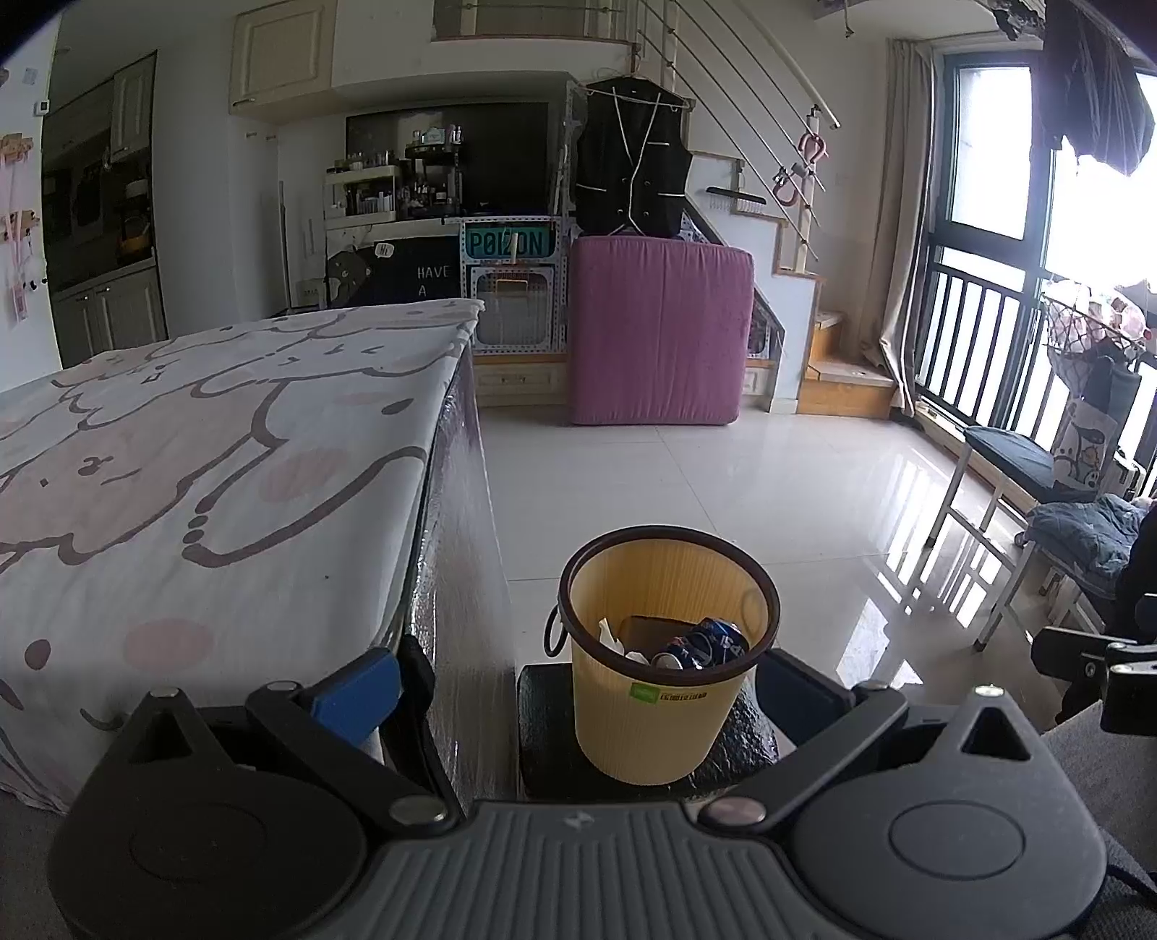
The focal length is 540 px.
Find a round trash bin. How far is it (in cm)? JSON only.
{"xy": [649, 726], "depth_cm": 56.1}
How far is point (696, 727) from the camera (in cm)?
57.4
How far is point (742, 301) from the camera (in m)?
1.974
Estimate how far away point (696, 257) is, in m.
1.875
